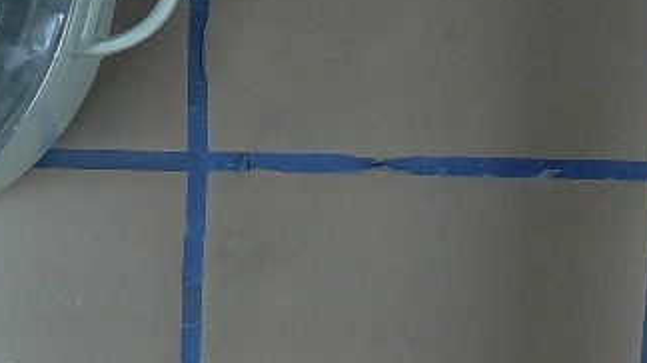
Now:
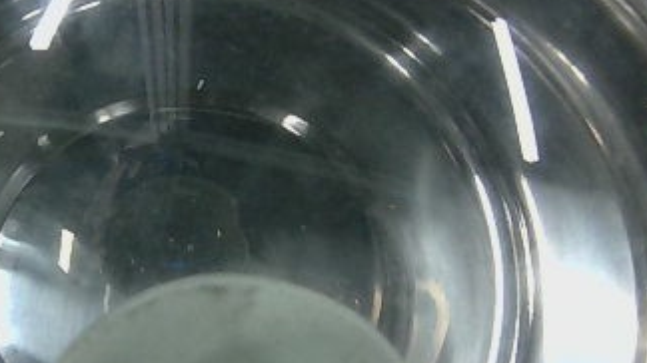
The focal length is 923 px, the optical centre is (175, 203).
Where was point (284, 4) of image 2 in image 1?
out of view
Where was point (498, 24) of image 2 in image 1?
out of view
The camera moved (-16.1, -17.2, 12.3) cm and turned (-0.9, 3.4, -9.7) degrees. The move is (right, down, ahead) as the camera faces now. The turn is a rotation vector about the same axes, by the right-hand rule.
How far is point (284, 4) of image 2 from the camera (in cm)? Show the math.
In image 1: out of view, so can't triangulate
Depth ≈ 23.9 cm
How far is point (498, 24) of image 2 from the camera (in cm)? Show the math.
In image 1: out of view, so can't triangulate
Depth ≈ 20.6 cm
